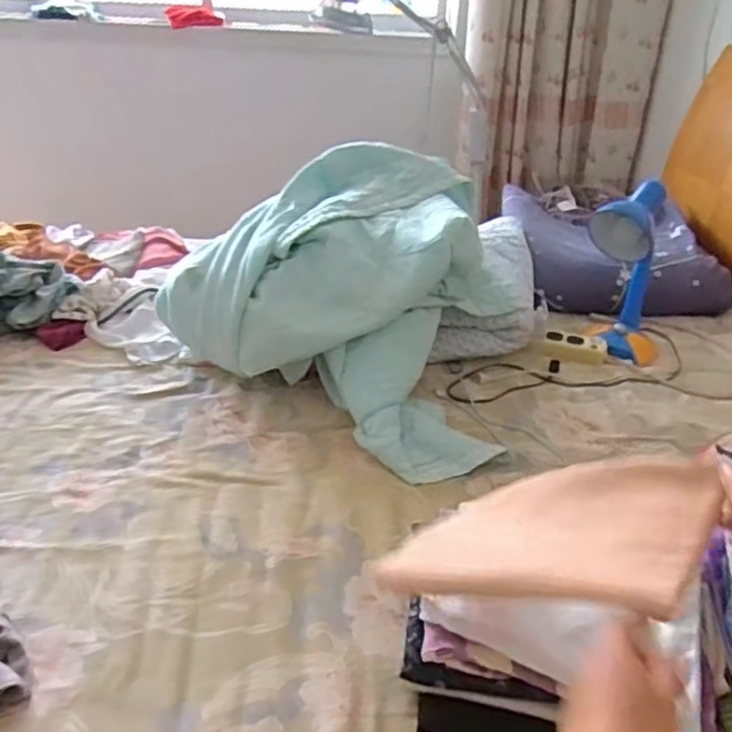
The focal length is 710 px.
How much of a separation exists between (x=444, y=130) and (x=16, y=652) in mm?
2112

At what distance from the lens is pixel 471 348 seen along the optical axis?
140.6 centimetres

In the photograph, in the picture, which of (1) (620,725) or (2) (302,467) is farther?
(2) (302,467)

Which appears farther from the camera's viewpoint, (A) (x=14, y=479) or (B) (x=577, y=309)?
(B) (x=577, y=309)

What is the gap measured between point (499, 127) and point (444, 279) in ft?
4.957

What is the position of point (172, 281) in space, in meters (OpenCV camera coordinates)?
(-0.345, -0.150, 1.270)

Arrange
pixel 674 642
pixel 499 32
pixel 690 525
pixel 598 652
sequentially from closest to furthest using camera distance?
pixel 598 652
pixel 690 525
pixel 674 642
pixel 499 32

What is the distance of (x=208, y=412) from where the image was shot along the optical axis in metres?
1.209

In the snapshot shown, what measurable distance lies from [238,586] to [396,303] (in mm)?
544

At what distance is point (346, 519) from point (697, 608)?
44.9 centimetres

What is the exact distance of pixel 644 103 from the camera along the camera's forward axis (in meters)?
2.437

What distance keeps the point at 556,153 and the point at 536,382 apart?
151.7cm

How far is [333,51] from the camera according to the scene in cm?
249.4

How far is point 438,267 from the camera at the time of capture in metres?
1.204

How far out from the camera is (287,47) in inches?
100.16

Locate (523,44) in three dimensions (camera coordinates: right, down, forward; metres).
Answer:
(0.535, -1.093, 2.424)

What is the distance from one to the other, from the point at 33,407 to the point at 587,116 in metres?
2.125

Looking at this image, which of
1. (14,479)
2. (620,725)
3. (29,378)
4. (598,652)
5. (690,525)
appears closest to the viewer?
(620,725)

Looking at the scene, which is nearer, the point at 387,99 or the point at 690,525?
the point at 690,525

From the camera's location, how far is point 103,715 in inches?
27.92

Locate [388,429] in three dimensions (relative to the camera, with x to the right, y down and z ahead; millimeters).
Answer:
(35, 97, 1103)

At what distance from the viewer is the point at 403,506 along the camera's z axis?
1013mm

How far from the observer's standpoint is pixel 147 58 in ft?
8.510
